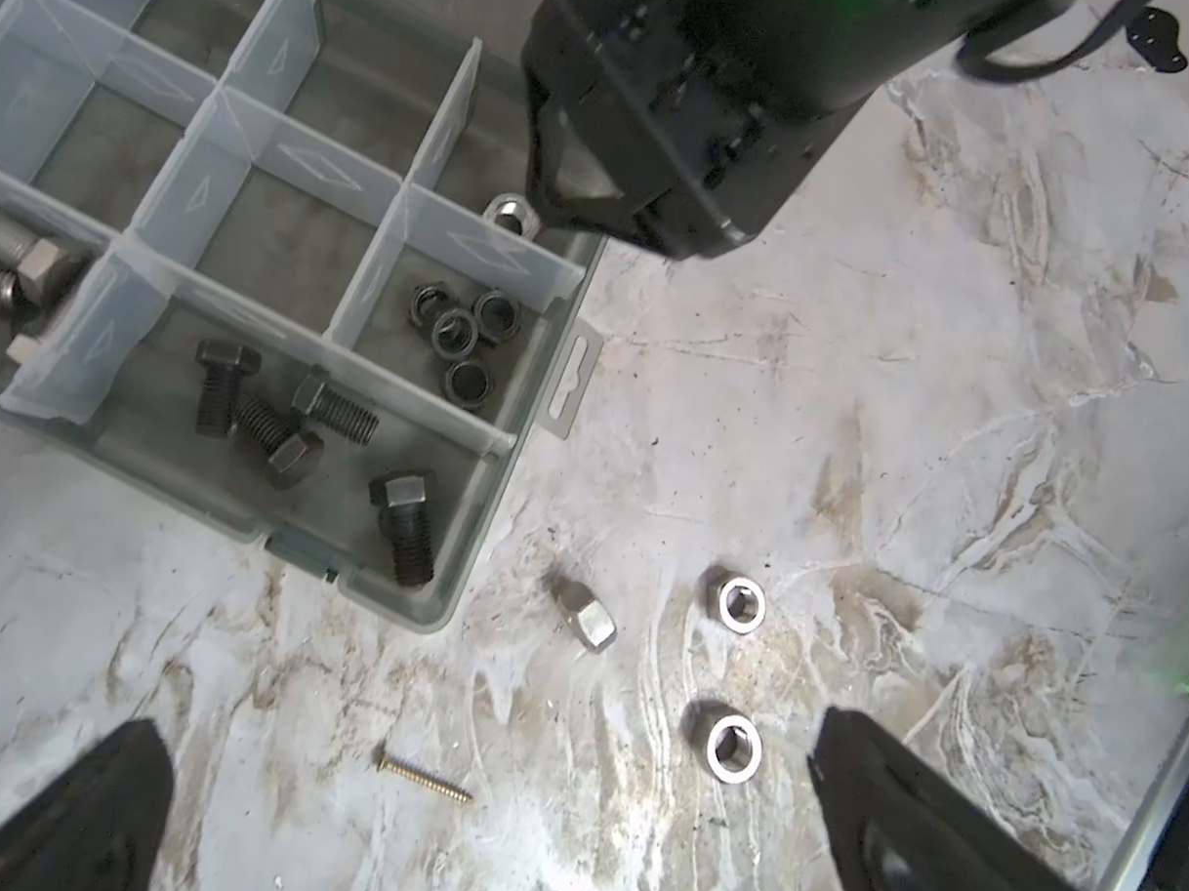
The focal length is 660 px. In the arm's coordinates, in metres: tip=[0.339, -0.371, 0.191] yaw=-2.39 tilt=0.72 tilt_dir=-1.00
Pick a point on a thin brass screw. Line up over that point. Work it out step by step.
Thin brass screw: at (388, 763)
Where the gripper would land: (424, 631)
Error right in the picture ≈ -0.012 m
Error up in the picture ≈ -0.044 m
Picture right, in the arm's axes = (cos(yaw), sin(yaw)) = (cos(-2.39), sin(-2.39)) = (-0.731, -0.683)
Picture up, in the arm's axes = (-sin(yaw), cos(yaw)) = (0.683, -0.731)
Move = error right × picture right + error up × picture up = -0.012 × (-0.731, -0.683) + (-0.044) × (0.683, -0.731) = (-0.021, 0.040) m
Goal = tip + move = (0.339, -0.371) + (-0.021, 0.040) = (0.318, -0.331) m
Length of the move = √((-0.021)² + 0.040²) = 0.045 m
Lined up before the move (within 0.02 m)? 0.045 ≥ 0.02, so no
